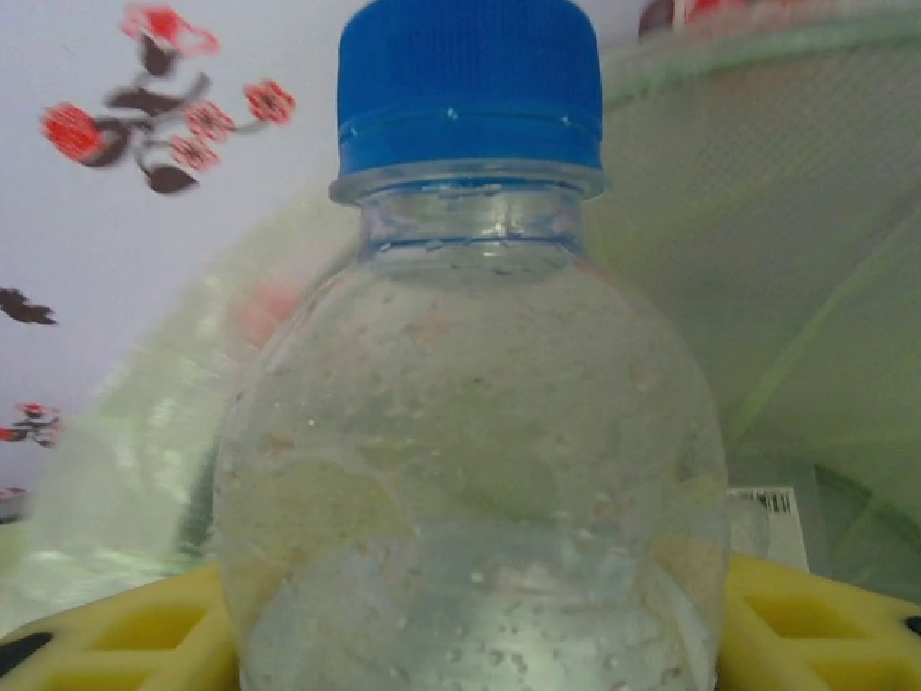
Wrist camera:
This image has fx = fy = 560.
fingertip distance (the blue cap near (446, 79)) (inches): 2.9
fingertips → the bottle near (471, 475) (inches): 1.7
